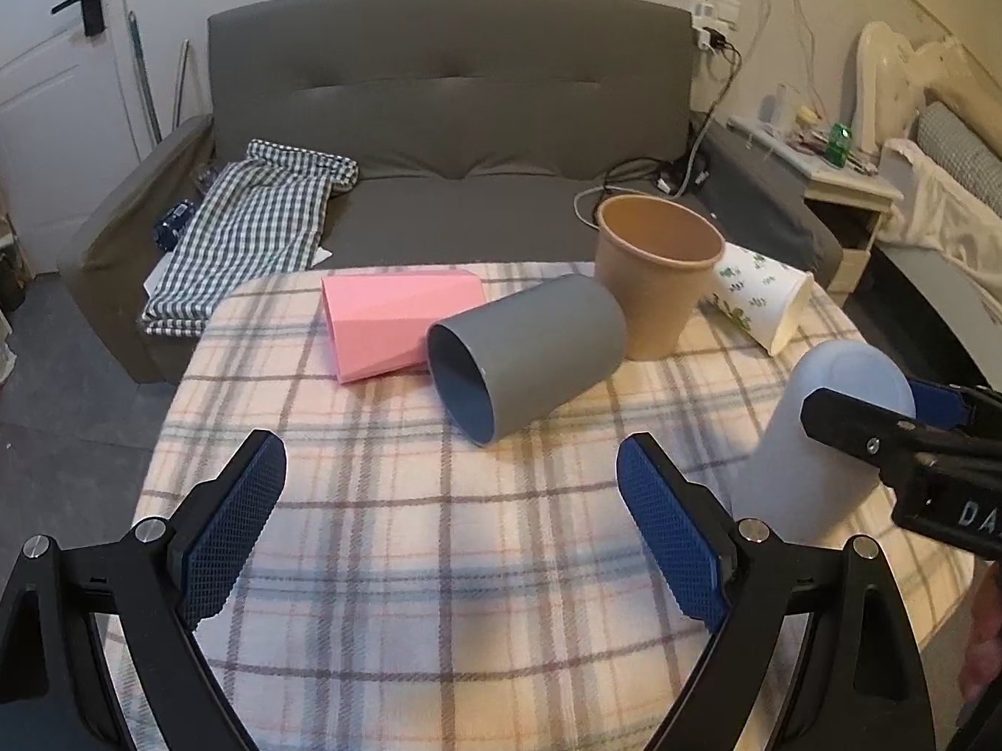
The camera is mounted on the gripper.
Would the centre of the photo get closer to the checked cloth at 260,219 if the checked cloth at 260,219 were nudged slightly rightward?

Yes

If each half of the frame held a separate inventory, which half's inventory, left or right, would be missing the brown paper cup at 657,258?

Left

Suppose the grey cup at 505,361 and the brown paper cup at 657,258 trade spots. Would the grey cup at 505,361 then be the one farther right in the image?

Yes

